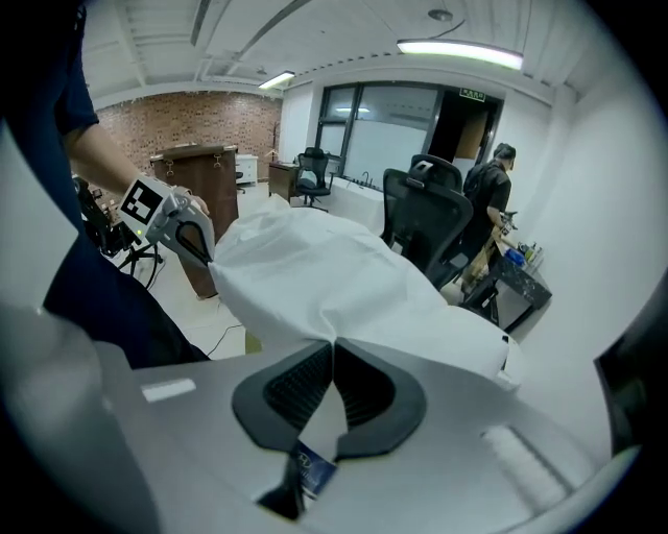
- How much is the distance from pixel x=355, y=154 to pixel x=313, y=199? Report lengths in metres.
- 1.449 metres or so.
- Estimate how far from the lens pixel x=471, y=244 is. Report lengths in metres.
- It's 1.003 metres away.
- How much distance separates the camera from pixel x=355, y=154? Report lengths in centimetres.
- 285.8 centimetres or so.
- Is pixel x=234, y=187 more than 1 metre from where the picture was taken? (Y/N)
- N
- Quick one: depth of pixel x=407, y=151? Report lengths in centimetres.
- About 219.9 centimetres.
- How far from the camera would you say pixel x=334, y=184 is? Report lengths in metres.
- I'd say 2.557 metres.
